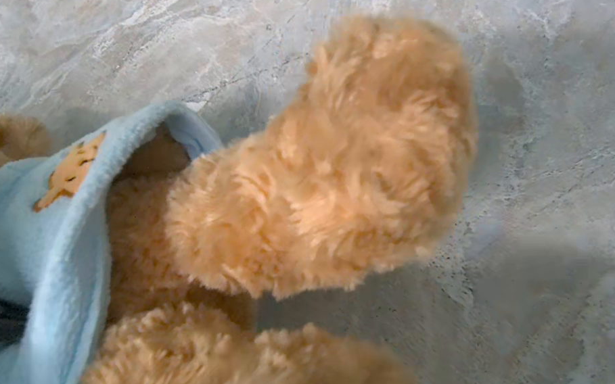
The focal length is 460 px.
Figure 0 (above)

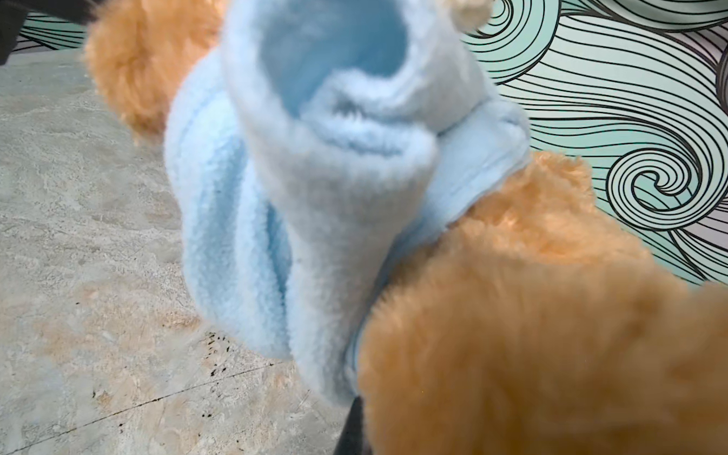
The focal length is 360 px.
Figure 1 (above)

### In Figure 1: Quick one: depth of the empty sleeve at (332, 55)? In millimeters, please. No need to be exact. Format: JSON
{"value_mm": 53}

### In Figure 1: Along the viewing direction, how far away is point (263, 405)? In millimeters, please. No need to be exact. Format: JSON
{"value_mm": 259}

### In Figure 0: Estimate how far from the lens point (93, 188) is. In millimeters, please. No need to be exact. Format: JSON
{"value_mm": 143}

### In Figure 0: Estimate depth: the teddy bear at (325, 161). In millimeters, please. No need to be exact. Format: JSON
{"value_mm": 114}

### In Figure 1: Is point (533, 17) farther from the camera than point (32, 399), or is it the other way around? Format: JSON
{"value": "point (533, 17)"}

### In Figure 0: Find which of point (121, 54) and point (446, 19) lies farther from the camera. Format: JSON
{"value": "point (121, 54)"}

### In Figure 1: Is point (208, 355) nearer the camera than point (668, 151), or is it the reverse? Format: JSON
{"value": "point (208, 355)"}

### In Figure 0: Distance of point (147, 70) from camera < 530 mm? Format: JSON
{"value": true}

